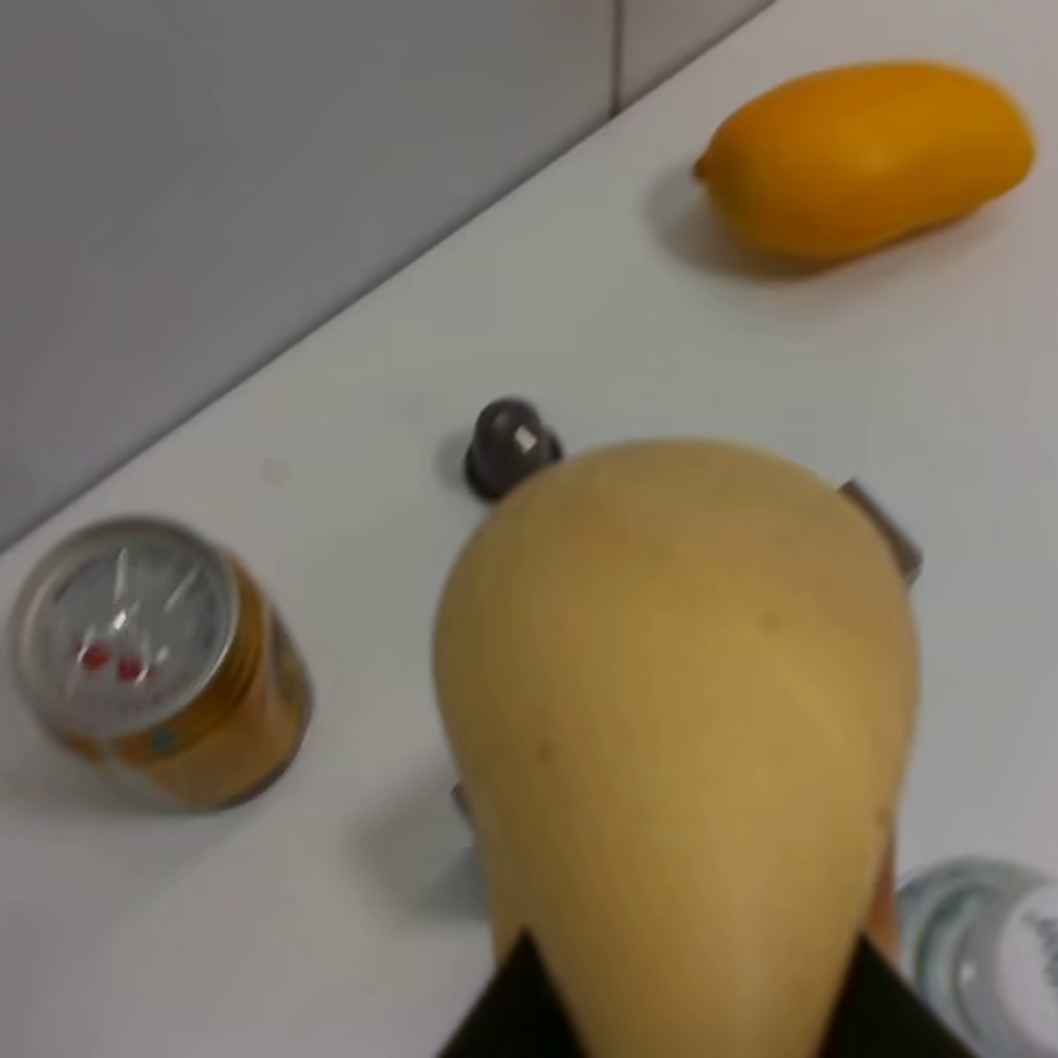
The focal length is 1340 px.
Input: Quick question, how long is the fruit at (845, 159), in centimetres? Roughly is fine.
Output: 11cm
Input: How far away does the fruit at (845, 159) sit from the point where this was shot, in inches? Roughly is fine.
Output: 17in
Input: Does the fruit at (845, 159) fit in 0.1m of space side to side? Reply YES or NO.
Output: YES
